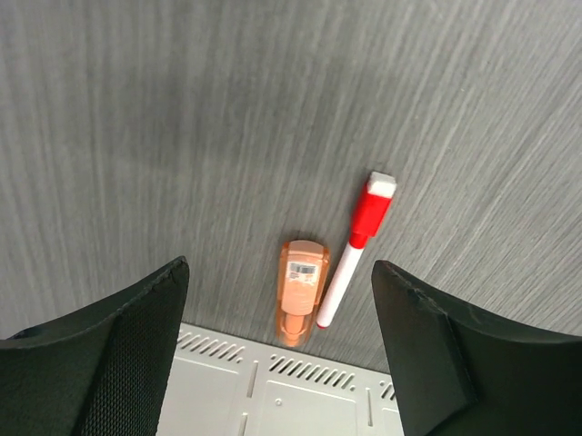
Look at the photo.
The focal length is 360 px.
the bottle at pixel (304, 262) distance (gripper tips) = 42 millimeters
